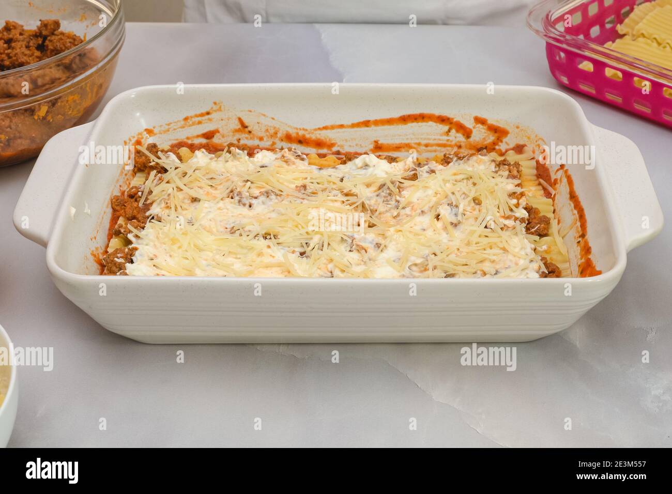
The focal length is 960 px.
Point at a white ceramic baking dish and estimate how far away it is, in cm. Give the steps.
Pixel: (329, 305)
Edges: (19, 230), (658, 225)
Apparent span = √((658 − 19)² + (230 − 225)²) = 639 px
Real span ≈ 36.3 cm
Depth = focal length × real span / apparent span = 960 × 36.3 / 639 = 54.5 cm
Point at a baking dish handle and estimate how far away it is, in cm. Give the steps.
Pixel: (630, 187)
Edges: (610, 130), (647, 241)
Apparent span = √((647 − 610)² + (241 − 130)²) = 117 px
Real span ≈ 6.8 cm
Depth = focal length × real span / apparent span = 960 × 6.8 / 117 = 55.8 cm
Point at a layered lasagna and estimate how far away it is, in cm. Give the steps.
Pixel: (333, 214)
Edges: (115, 214), (555, 220)
Apparent span = √((555 − 115)² + (220 − 214)²) = 440 px
Real span ≈ 27.9 cm
Depth = focal length × real span / apparent span = 960 × 27.9 / 440 = 60.9 cm
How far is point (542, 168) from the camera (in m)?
0.639
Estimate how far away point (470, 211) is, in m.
0.606
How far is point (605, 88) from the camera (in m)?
0.730
